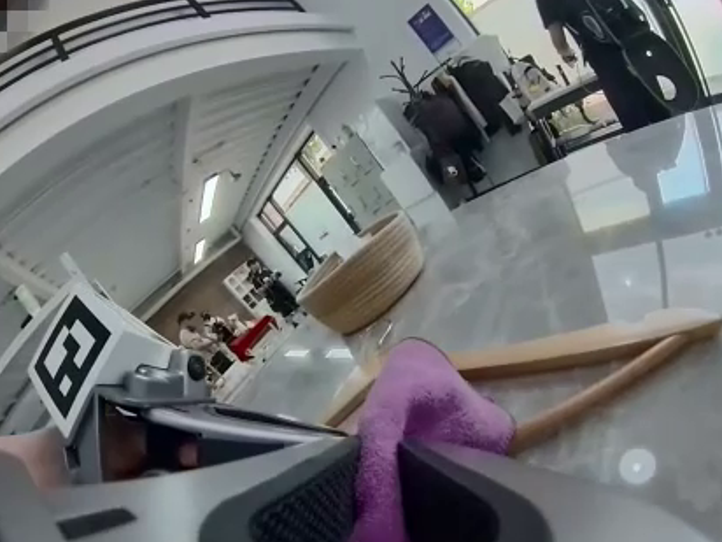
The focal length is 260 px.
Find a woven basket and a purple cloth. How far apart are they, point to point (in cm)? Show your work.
Woven basket: at (346, 297), depth: about 35.6 cm
Purple cloth: at (419, 397), depth: about 10.9 cm
Difference in the image plane: about 8.4 cm
Depth difference = 35.6 - 10.9 = 24.7 cm
Total distance = sqrt(difference in the image plane^2 + depth difference^2) = sqrt(8.4^2 + 24.7^2) = 26.1 cm
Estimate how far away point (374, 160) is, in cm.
292.3
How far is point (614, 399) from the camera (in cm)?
10.6
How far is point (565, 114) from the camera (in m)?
1.773
